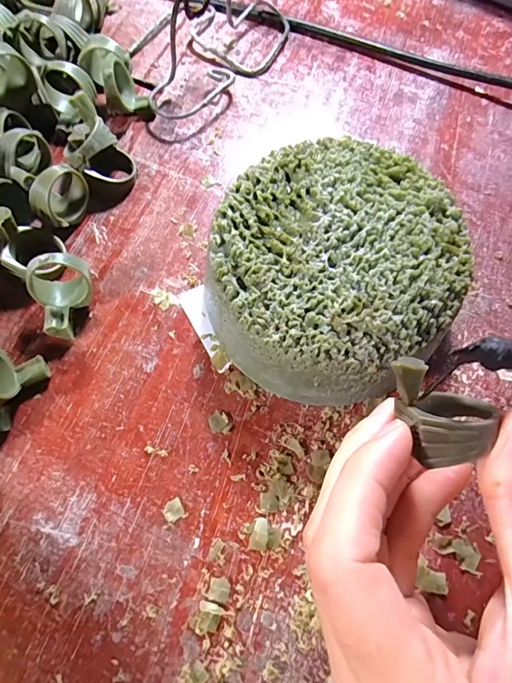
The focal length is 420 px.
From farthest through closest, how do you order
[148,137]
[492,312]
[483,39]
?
[483,39] > [148,137] > [492,312]

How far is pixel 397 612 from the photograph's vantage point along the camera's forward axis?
9.0 cm

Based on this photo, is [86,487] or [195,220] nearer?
[86,487]

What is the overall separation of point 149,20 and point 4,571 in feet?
1.019

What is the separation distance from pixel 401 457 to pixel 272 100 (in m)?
0.218

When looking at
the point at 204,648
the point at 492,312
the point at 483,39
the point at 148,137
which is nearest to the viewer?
the point at 204,648

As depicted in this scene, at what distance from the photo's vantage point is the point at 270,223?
0.163m

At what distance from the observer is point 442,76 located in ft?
0.820

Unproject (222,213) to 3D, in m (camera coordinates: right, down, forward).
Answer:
(-0.014, -0.052, 0.168)

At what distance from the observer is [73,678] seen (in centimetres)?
14.5

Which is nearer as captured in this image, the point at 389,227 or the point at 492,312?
the point at 389,227

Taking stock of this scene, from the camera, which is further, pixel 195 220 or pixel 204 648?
pixel 195 220

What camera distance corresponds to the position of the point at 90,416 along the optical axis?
0.177 meters

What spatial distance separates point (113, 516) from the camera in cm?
16.3

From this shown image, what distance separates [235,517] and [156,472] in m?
0.037

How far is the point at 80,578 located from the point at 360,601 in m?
0.115

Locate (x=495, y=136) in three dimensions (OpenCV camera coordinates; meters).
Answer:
(0.136, -0.116, 0.237)

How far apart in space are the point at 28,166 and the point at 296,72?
6.40 inches

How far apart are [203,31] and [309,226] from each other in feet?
0.647

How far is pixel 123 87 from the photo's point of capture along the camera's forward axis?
232 mm

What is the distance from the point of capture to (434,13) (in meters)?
0.271

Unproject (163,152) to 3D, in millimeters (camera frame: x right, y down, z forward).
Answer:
(-51, -104, 229)

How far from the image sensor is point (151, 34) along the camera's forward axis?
0.259 meters
